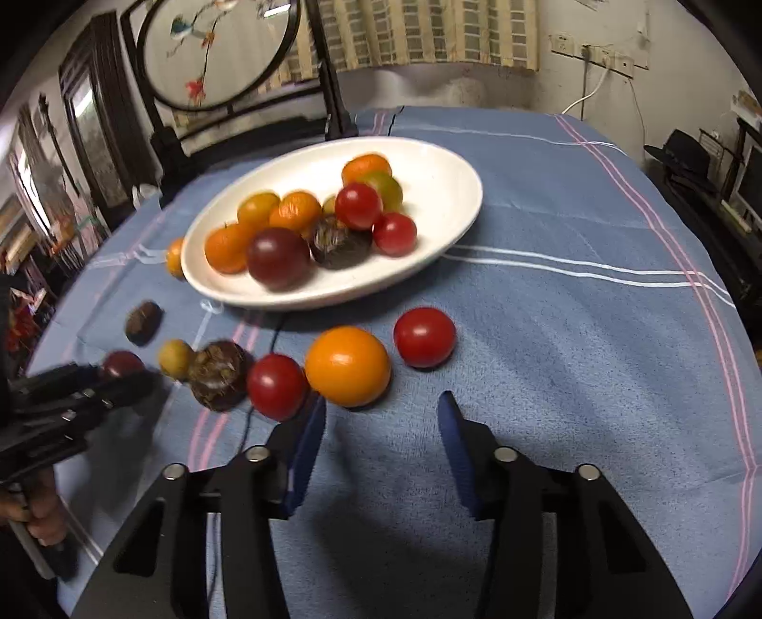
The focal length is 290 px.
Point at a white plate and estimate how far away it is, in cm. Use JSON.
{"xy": [440, 183], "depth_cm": 23.6}
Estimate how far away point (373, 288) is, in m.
0.152
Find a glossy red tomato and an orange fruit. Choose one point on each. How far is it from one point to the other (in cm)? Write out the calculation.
Glossy red tomato: at (424, 332), depth: about 13.5 cm
Orange fruit: at (347, 366), depth: about 12.1 cm
Gap across the image: about 3.7 cm
Depth gap = 13.5 - 12.1 = 1.4 cm
Distance = sqrt(gap across the image^2 + depth gap^2) = sqrt(3.7^2 + 1.4^2) = 4.0 cm
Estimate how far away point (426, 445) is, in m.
0.124
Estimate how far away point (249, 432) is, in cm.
13.8
